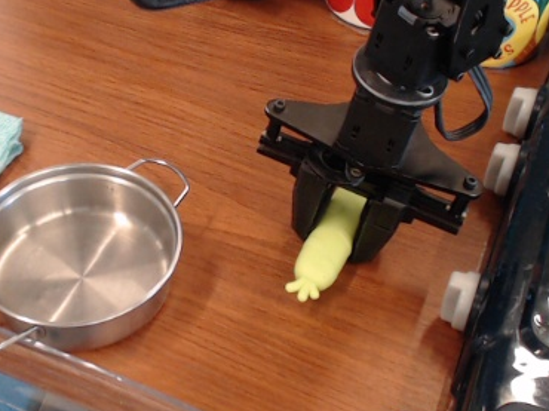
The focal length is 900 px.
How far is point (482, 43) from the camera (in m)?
0.352
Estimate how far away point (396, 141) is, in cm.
38.5
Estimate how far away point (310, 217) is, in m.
0.436
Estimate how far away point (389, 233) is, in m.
0.419
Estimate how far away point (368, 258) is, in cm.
43.9
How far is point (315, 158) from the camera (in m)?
0.417
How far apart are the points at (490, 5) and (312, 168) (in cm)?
11.6
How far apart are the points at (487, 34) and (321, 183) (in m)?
0.105
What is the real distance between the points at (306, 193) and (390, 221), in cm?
4.1
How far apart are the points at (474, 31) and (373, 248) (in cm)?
12.7
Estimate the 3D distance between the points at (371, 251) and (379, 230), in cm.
1.7
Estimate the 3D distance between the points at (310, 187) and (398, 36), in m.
0.095
